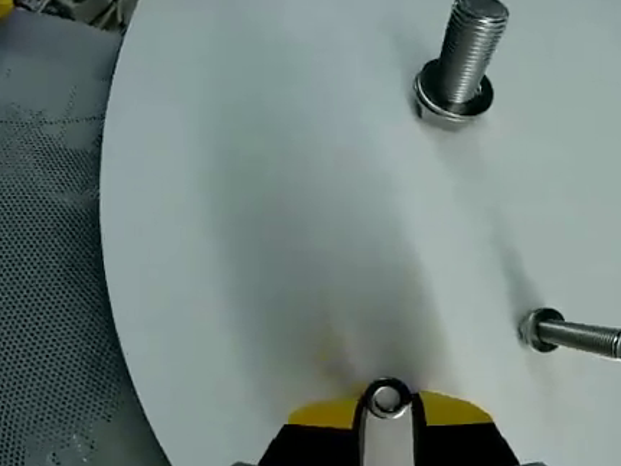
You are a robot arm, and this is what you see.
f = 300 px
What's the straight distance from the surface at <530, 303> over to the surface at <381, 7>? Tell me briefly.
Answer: Just about 7.6 inches.
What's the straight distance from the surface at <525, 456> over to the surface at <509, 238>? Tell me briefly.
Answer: Just about 4.4 inches.
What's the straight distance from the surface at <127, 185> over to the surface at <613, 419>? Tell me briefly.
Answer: Just about 12.7 inches.
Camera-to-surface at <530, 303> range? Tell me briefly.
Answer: Depth: 4.2 inches.
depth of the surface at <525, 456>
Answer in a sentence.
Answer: The surface at <525, 456> sits about 3.6 inches away.
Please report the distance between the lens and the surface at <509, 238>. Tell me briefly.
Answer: 4.5 inches.
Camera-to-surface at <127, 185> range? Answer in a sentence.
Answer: It's about 6.6 inches away.
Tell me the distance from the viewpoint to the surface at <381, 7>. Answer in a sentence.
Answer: The surface at <381, 7> sits about 6.1 inches away.
